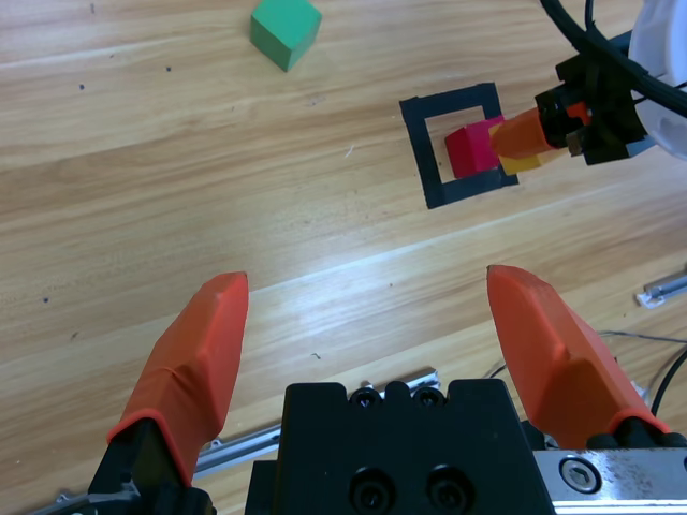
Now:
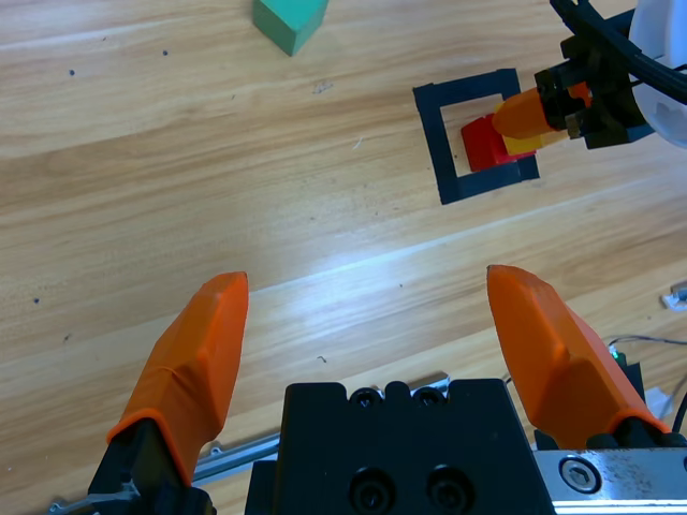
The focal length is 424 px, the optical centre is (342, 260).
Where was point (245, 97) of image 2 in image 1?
[243, 109]
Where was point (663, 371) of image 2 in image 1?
[639, 366]
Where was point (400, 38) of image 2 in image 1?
[388, 55]
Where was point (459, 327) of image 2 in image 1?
[446, 325]
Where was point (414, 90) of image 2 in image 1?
[401, 103]
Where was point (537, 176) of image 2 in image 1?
[516, 182]
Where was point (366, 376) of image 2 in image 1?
[358, 371]
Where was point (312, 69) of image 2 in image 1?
[306, 83]
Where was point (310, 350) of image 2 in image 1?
[305, 347]
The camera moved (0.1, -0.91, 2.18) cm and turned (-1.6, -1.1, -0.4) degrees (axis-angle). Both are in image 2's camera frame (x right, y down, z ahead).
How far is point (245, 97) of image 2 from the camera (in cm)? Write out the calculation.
Match in image 1: (243, 109)
Lens distortion: small
Without the rotation = (243, 109) rotated by (1.6, 1.1, 0.4) degrees = (252, 96)
Shift in x = 252 - 245 = 7 px, too small to triangulate
Estimated depth ≈ 33.1 cm
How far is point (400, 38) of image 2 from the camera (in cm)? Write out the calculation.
Match in image 1: (388, 55)
Lens distortion: small
Without the rotation = (388, 55) rotated by (1.6, 1.1, 0.4) degrees = (398, 40)
Shift in x = 398 - 400 = -2 px, too small to triangulate
Estimated depth ≈ 35.6 cm
